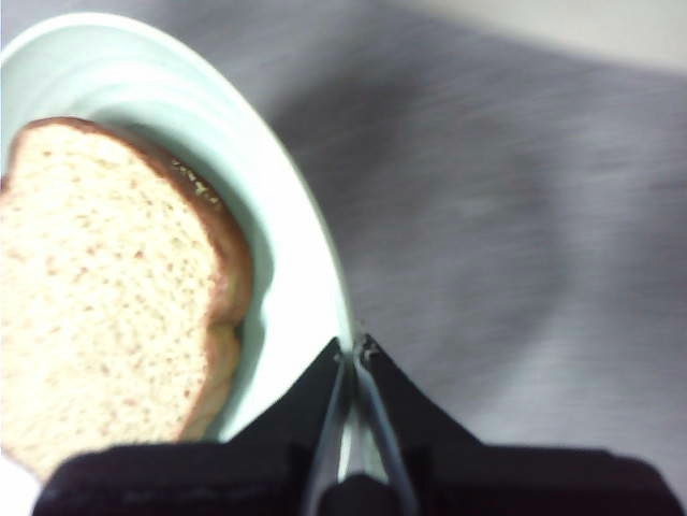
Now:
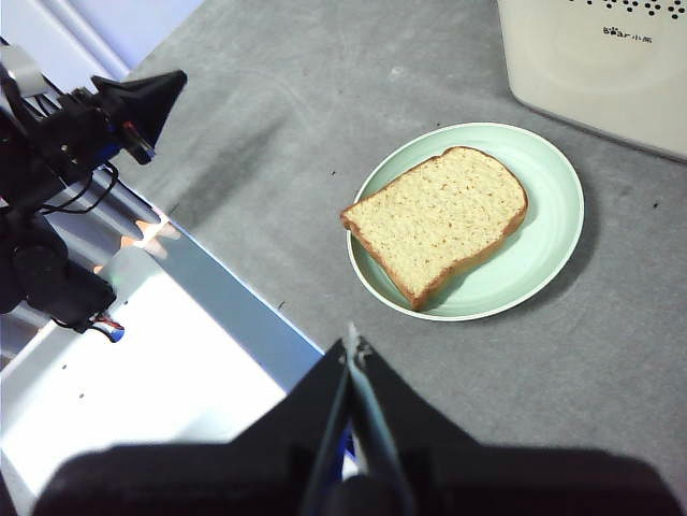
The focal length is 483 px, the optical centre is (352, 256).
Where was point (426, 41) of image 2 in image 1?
out of view
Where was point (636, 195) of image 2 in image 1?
[613, 169]
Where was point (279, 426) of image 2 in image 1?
on the gripper
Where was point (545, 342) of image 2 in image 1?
hidden
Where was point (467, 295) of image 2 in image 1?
hidden
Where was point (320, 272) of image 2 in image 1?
hidden
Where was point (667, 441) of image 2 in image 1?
out of view
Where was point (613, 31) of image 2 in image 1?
out of view
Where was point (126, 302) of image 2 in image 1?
out of view
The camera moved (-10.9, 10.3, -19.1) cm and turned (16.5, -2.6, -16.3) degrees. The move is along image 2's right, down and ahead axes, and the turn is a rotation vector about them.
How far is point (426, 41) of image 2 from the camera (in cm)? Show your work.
Same point in image 1: out of view, so can't triangulate
Depth by eye ≈ 56.4 cm
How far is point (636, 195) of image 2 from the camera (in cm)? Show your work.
Same point in image 1: (613, 169)
Lens distortion: small
Without the rotation = (613, 169) rotated by (-16.5, 2.6, 16.3) degrees = (640, 390)
Disparity in y = 390 - 195 = 195 px
Pixels from centre = 390 - 256 = 134 px
Depth = (focal length × move down - pixels from centre × move ahead) / disparity = (483 × 10.3 - 134 × (-19.1)) / 195 = (4974.9 - (-2559.4)) / 195 = 7534.3 / 195 = 38.6 cm
